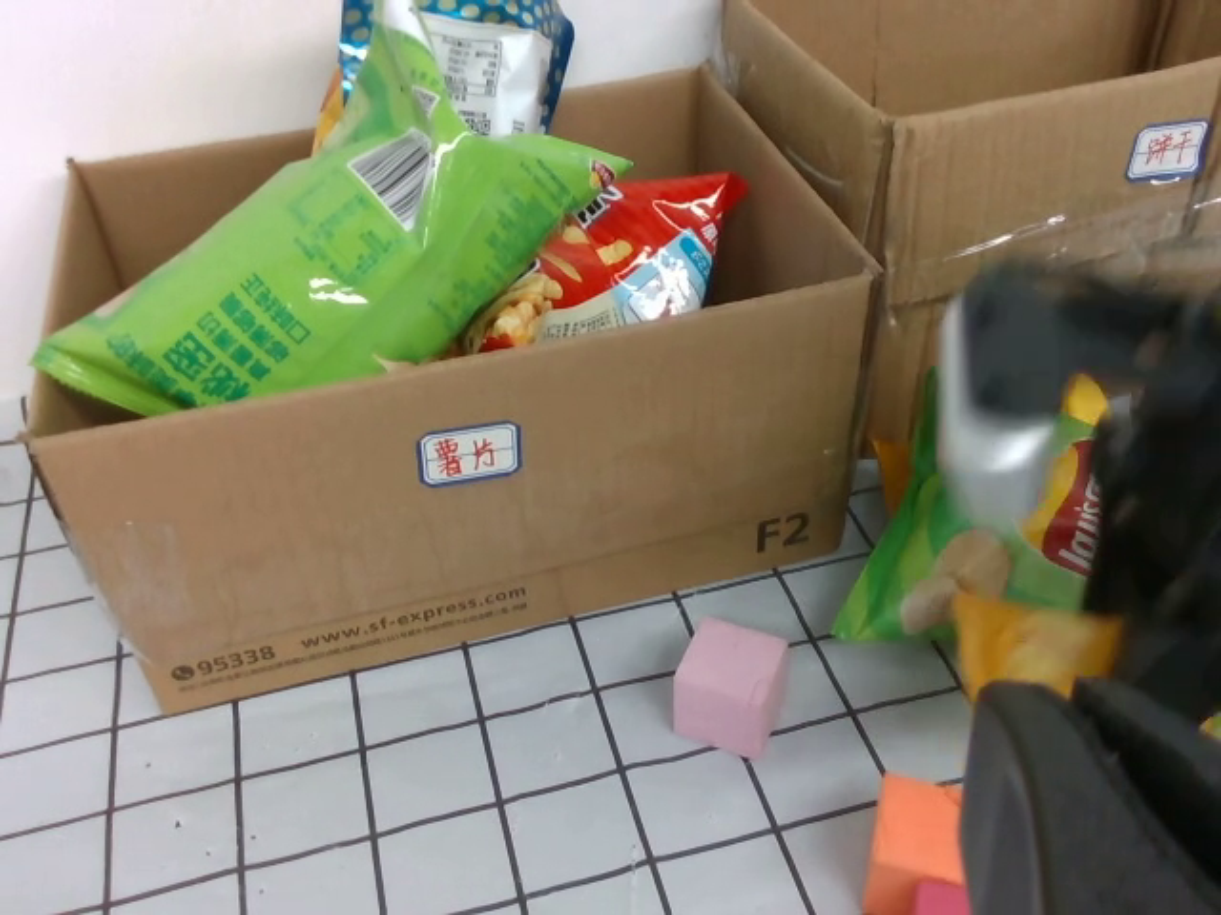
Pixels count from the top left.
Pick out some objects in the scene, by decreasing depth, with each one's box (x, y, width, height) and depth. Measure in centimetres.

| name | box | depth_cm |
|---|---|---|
| red snack bag | [464, 173, 282, 180] | 52.4 |
| blue snack bag | [315, 0, 259, 151] | 49.4 |
| yellow snack bag | [313, 69, 32, 83] | 48.5 |
| cardboard box | [723, 0, 498, 440] | 45.6 |
| pink cube | [673, 618, 115, 141] | 43.6 |
| cardboard box | [31, 71, 849, 640] | 42.4 |
| green snack bag | [32, 0, 598, 416] | 39.9 |
| orange block | [864, 774, 101, 141] | 38.2 |

